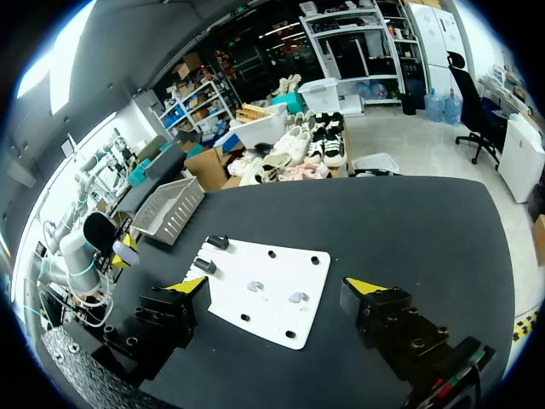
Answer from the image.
1. How far does the camera sit from the surface at (244, 168)?
105.9 centimeters
2. How far does the camera sit from the surface at (241, 311)?
26.4 centimeters
3. How far does the camera sit from the surface at (203, 357)?
22.8 centimeters
4. How far does the camera sit from the surface at (307, 160)?
86.0 centimeters
